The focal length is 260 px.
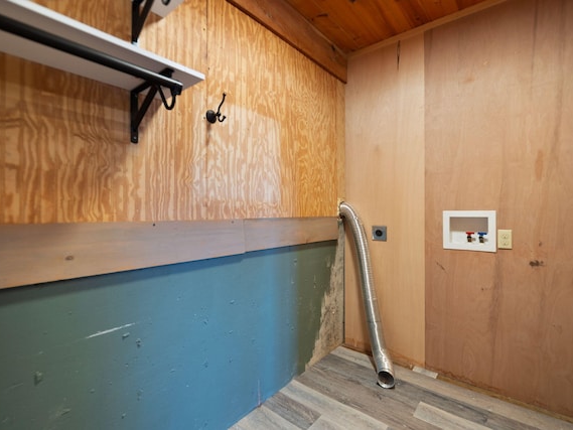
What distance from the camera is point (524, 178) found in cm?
137

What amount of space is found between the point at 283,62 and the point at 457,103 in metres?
1.08

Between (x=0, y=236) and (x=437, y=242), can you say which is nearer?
(x=0, y=236)

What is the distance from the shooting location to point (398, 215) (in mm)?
1791

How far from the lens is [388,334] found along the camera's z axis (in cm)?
183

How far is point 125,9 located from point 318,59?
1.17m

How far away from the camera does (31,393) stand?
794 millimetres

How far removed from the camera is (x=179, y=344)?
3.63 feet

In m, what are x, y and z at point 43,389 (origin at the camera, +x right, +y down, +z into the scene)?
(-0.72, 0.52, 0.81)

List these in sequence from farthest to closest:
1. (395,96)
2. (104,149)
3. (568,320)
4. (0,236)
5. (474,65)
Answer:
(395,96) → (474,65) → (568,320) → (104,149) → (0,236)

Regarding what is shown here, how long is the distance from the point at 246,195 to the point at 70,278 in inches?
29.0

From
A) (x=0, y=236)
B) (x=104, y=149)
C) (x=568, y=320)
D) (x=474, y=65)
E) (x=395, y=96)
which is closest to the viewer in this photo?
(x=0, y=236)

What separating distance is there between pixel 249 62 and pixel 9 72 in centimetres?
91

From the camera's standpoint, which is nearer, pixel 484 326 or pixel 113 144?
pixel 113 144

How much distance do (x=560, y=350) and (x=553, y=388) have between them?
201mm

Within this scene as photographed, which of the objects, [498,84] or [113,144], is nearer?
[113,144]

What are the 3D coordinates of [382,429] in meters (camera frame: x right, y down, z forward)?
(0.46, 1.01, 1.23)

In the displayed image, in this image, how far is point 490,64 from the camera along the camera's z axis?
1.46m

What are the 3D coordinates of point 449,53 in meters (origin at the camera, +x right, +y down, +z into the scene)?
(1.01, -1.00, 1.59)

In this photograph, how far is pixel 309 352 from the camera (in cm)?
173

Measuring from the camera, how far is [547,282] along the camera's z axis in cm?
132

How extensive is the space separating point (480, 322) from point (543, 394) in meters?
0.41

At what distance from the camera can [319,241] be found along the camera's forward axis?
178 cm
